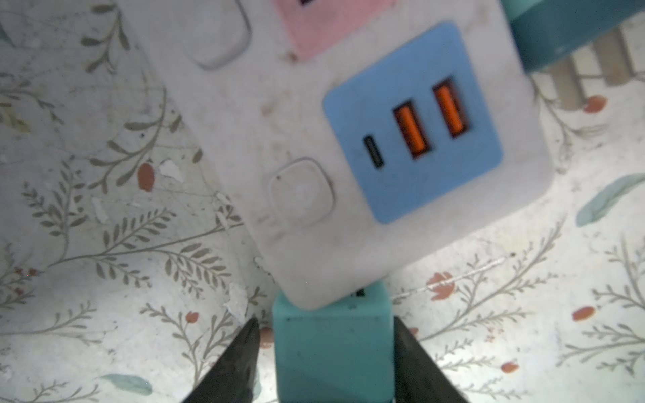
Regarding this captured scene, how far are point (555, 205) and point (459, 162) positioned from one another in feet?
0.21

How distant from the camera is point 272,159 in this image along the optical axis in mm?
58

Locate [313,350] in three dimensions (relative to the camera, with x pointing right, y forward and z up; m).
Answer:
(-0.003, 0.071, -0.043)

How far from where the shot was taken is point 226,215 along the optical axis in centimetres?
9.3

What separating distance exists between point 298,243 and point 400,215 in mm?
28

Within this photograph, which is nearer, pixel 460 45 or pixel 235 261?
pixel 460 45

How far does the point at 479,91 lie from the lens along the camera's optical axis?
53mm

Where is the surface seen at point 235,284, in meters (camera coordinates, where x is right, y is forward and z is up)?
(-0.038, 0.099, -0.034)

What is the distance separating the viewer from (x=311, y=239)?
62 millimetres

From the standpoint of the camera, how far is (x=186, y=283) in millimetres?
100

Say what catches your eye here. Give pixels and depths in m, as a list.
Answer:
- teal plug (333, 348): 0.071 m
- white power strip (314, 140): 0.056 m

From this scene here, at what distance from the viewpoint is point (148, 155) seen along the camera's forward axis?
8.9 cm

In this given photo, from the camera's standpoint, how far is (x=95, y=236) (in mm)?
97

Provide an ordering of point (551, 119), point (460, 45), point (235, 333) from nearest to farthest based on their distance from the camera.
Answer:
point (460, 45) → point (551, 119) → point (235, 333)

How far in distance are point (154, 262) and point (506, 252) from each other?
0.15 m

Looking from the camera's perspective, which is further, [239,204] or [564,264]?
[564,264]

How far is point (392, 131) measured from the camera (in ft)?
0.18
